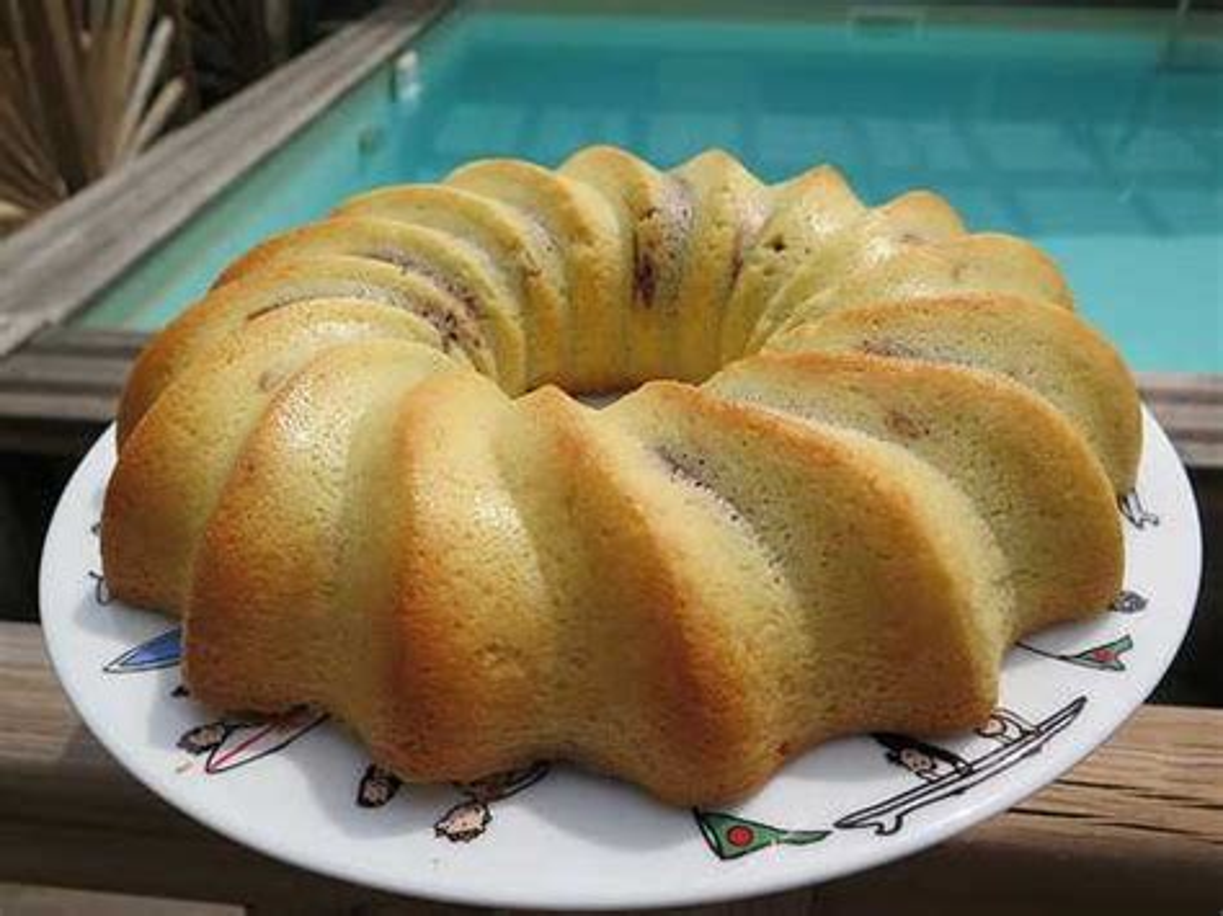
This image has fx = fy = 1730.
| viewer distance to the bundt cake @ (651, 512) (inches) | 14.5 |
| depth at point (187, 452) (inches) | 16.0 |
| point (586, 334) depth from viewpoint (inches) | 20.7 |
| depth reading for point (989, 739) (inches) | 14.4 |
